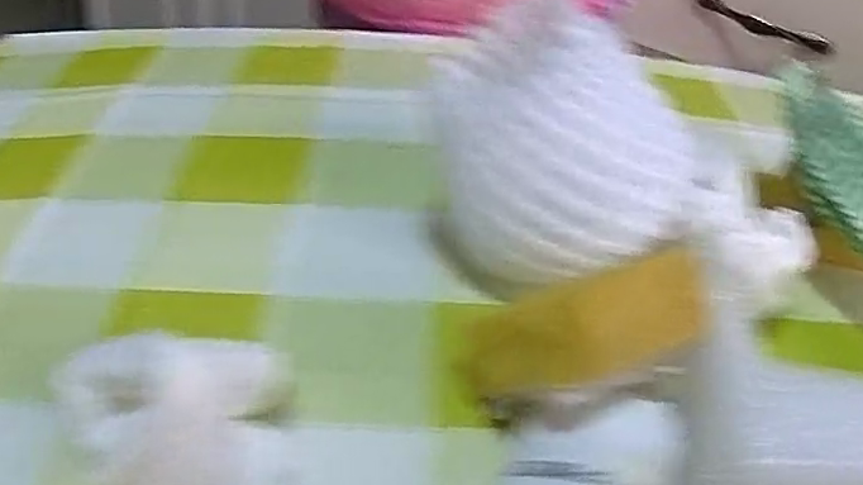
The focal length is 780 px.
If the white foam block near 847,474 were picked up and set down at the crumpled tissue, it would have traveled across the image to the left.
In image terms, the vertical direction the white foam block near 847,474 must move to reach the yellow sponge is up.
Which way the yellow sponge moves to reach the crumpled tissue, left or right in the image: left.
The answer for where the yellow sponge is vertically in the image relative to the crumpled tissue is up.
